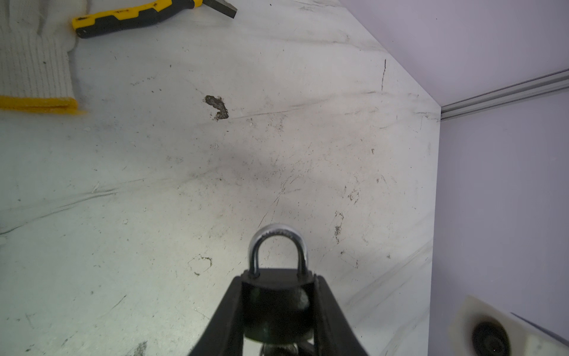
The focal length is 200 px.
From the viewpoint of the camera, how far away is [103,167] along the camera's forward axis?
0.598 ft

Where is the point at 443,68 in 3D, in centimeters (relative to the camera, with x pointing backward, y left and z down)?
(-47.5, -39.0, -23.7)

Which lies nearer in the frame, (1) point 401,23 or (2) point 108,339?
(2) point 108,339

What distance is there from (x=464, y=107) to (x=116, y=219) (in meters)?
0.79

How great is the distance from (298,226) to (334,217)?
7.4cm

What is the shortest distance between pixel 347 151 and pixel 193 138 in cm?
25.4

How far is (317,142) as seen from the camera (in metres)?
0.32

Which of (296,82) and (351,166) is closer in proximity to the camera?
(296,82)

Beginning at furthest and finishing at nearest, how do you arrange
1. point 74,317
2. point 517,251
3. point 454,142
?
point 454,142
point 517,251
point 74,317

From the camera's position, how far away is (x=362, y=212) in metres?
0.37

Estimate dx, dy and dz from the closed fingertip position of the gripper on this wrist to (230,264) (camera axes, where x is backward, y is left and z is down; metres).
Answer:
(-0.143, 0.057, 0.047)

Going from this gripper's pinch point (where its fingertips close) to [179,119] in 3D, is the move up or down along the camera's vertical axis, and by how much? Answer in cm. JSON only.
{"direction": "up", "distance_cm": 10.7}

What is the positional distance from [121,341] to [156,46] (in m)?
0.27

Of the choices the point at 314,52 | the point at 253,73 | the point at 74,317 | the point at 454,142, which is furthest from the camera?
the point at 454,142

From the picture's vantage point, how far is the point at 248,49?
10.41 inches

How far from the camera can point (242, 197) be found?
0.817 feet

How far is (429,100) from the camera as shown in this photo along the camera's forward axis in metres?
0.54

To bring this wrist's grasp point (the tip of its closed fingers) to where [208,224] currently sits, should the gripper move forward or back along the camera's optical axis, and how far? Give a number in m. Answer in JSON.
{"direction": "forward", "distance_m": 0.132}

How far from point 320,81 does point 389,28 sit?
0.748ft

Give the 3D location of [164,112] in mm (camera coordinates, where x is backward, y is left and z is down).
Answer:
(-210, 120, -62)

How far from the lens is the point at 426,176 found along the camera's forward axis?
50.3 cm

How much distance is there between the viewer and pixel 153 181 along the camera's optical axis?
0.20 meters

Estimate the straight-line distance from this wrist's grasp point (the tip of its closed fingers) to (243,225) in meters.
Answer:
0.16

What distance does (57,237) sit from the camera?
16.5cm

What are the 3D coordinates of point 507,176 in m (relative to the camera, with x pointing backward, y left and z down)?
(-0.471, -0.538, 0.003)

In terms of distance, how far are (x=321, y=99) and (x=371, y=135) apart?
0.14 m

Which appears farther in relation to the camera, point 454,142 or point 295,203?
point 454,142
